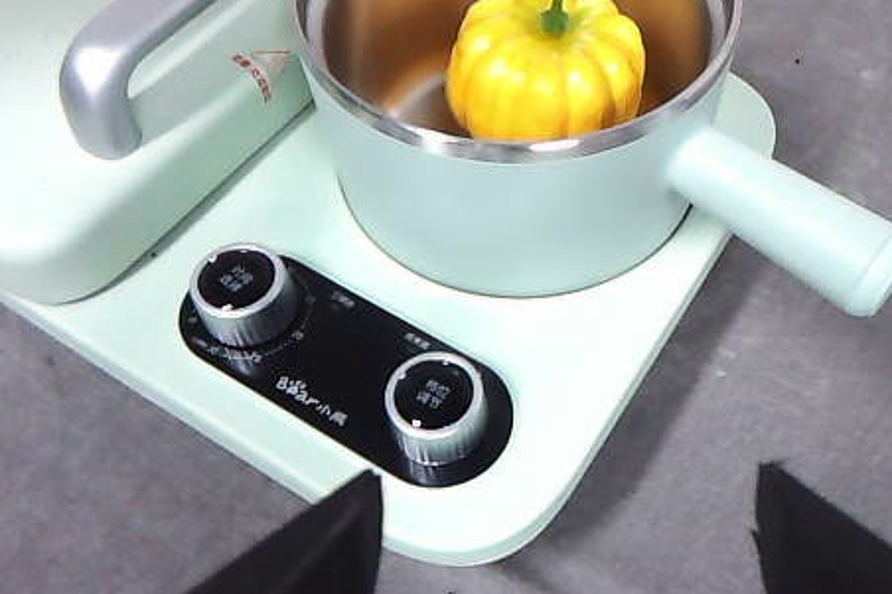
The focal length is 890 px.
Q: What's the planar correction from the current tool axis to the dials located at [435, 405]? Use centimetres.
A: left 4.4 cm / down 7.2 cm
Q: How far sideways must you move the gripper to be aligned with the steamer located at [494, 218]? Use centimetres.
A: left 2.5 cm
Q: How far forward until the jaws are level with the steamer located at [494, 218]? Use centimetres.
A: 18.2 cm
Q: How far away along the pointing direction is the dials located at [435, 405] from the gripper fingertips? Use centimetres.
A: 15.4 cm
